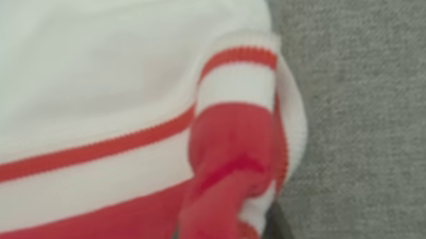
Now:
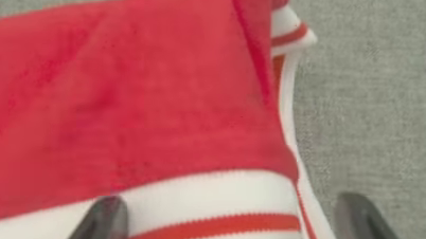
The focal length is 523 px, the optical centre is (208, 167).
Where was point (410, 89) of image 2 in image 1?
out of view
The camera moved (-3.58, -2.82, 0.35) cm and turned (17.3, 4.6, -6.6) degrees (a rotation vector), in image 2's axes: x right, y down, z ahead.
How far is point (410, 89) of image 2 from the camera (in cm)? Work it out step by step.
Match in image 1: out of view, so can't triangulate
Depth ≈ 15.7 cm
